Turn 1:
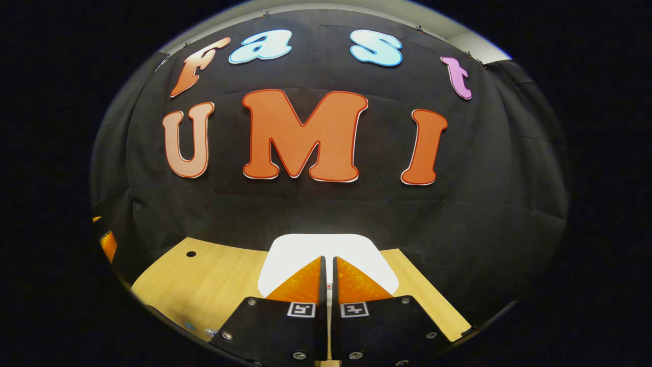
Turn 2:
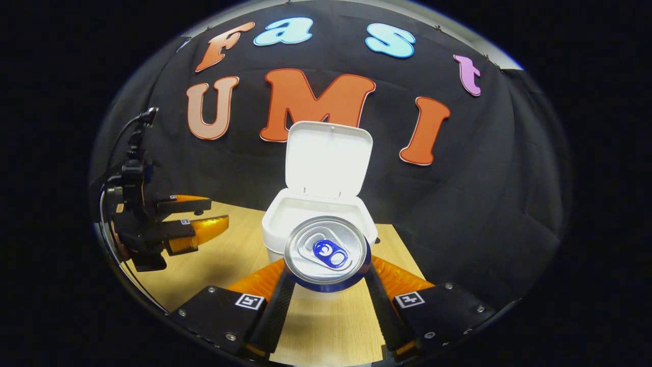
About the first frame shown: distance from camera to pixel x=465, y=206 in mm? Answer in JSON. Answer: {"value_mm": 498}
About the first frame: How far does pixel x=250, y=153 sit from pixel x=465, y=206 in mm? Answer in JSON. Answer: {"value_mm": 846}
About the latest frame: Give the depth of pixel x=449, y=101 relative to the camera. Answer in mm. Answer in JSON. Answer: {"value_mm": 388}
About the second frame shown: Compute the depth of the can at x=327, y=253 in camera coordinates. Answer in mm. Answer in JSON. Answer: {"value_mm": 109}
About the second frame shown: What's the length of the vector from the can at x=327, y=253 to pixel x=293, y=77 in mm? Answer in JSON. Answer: {"value_mm": 516}
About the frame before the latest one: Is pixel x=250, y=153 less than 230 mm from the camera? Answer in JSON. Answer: {"value": false}
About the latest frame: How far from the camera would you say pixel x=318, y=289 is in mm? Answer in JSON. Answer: {"value_mm": 95}
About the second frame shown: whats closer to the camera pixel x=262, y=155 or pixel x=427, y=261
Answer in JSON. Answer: {"value": "pixel x=262, y=155"}
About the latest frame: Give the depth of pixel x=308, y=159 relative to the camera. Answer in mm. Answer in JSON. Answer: {"value_mm": 355}
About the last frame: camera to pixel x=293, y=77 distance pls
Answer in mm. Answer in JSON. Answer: {"value_mm": 376}
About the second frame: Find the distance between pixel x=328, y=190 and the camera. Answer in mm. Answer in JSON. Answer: {"value_mm": 396}
